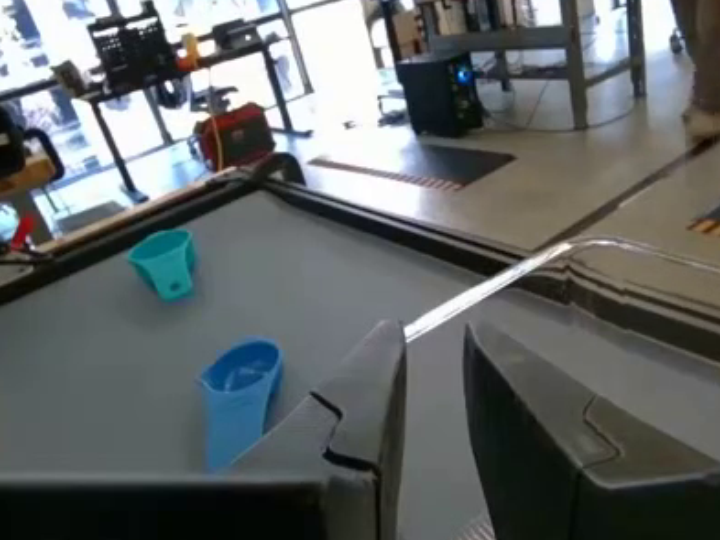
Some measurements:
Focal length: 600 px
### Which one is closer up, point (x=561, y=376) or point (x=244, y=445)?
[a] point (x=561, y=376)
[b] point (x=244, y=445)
[a]

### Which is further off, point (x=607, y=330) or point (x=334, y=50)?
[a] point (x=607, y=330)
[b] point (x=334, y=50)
[b]

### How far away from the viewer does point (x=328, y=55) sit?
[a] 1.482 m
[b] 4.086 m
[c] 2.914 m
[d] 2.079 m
[b]

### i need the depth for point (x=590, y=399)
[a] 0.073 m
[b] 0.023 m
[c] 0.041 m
[a]

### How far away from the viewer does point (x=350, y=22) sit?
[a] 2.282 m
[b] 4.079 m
[b]

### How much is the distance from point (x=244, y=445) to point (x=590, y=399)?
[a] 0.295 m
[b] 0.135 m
[a]

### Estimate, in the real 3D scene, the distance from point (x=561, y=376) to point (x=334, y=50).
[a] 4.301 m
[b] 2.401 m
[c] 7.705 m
[a]

